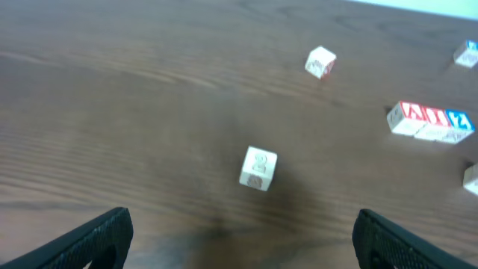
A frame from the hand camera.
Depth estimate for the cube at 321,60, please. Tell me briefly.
Somewhere near 35.1 centimeters.
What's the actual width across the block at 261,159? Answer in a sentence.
It measures about 3.1 centimeters.
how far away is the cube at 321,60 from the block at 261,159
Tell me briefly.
Estimated: 19.8 centimeters.
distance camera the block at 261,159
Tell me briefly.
Approximately 24.0 centimeters.
